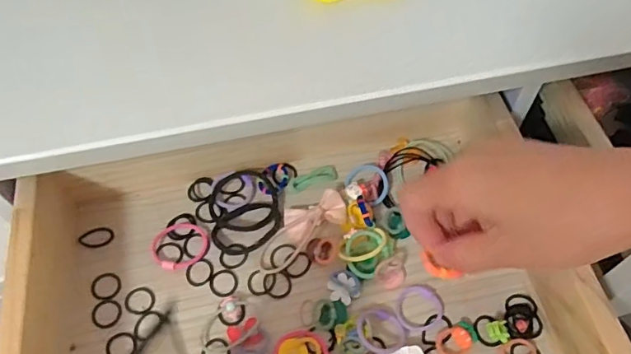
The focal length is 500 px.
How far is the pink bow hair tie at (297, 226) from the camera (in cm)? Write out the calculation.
Edges: (259, 266), (344, 201)
Real size: about 8.1 cm
Size in pixels = sqrt((344 - 259)^2 + (266 - 201)^2) = 107 px
Distance from the camera = focal length * real size / size in pixels = 500 * 8.1 / 107 = 37.9 cm
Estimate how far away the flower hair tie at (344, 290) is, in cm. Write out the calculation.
Edges: (346, 270), (346, 306)
Real size: about 2.5 cm
Size in pixels = 306 - 270 = 36 px
Distance from the camera = focal length * real size / size in pixels = 500 * 2.5 / 36 = 34.7 cm
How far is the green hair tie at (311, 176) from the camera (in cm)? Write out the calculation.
Edges: (290, 185), (336, 170)
Real size: about 3.9 cm
Size in pixels = sqrt((336 - 290)^2 + (185 - 170)^2) = 48 px
Distance from the camera = focal length * real size / size in pixels = 500 * 3.9 / 48 = 40.6 cm
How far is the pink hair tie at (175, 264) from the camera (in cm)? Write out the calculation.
Edges: (150, 246), (209, 246)
Real size: about 4.4 cm
Size in pixels = 209 - 150 = 59 px
Distance from the camera = focal length * real size / size in pixels = 500 * 4.4 / 59 = 37.3 cm
